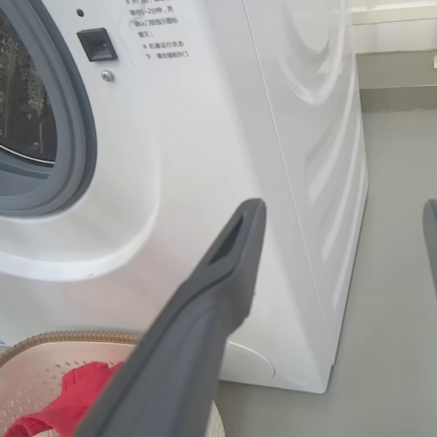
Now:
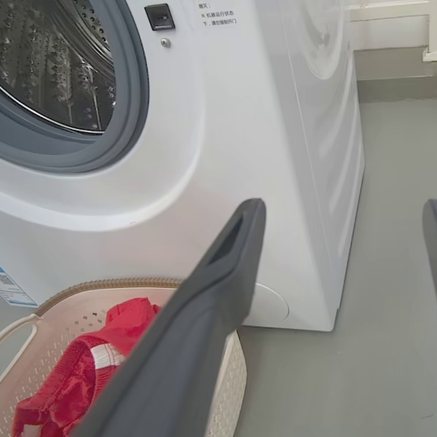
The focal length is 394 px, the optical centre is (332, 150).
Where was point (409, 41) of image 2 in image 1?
[420, 45]
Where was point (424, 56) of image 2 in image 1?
[435, 62]
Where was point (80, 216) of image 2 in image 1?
[36, 262]
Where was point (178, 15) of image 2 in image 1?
[118, 44]
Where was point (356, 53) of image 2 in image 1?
[360, 58]
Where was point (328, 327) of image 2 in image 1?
[321, 389]
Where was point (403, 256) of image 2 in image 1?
[408, 298]
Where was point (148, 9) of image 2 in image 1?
[82, 35]
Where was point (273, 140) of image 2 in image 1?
[244, 196]
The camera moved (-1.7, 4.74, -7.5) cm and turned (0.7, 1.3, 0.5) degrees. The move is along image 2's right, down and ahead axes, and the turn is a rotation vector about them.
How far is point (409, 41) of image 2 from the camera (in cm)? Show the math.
In image 1: (420, 45)
Lens distortion: small
Without the rotation = (420, 45) rotated by (-0.7, -1.3, -0.5) degrees = (410, 50)
Parallax in y = 50 - 41 = 9 px, too small to triangulate
Estimated depth ≈ 116.2 cm
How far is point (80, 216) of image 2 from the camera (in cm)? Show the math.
In image 1: (36, 262)
Lens distortion: too large to triangulate
Estimated depth ≈ 49.1 cm
